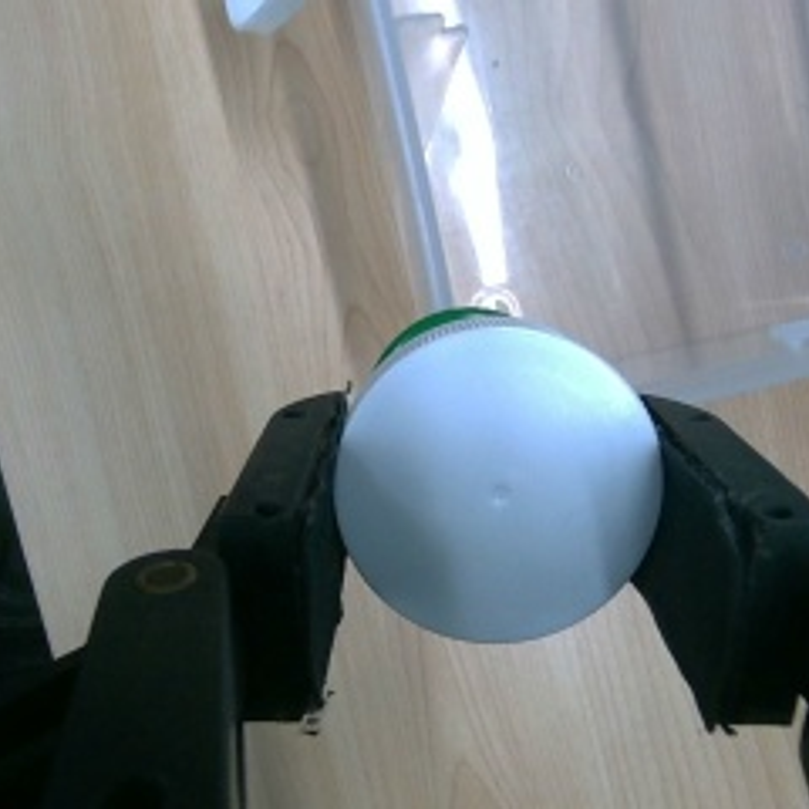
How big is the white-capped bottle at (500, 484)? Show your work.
Real size ≈ 3.8 cm
Edge pixels: (346, 433), (653, 535)
Apparent size = sqrt((653 - 346)^2 + (535 - 433)^2) = 324 px
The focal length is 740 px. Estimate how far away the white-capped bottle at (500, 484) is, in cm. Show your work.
Depth = focal length * real size / apparent size = 740 * 3.8 / 324 = 8.7 cm
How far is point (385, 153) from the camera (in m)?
0.266
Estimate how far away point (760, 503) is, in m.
0.072
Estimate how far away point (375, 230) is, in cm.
26.7
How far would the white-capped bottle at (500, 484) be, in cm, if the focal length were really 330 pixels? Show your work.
Depth = focal length * real size / apparent size = 330 * 3.8 / 324 = 3.9 cm
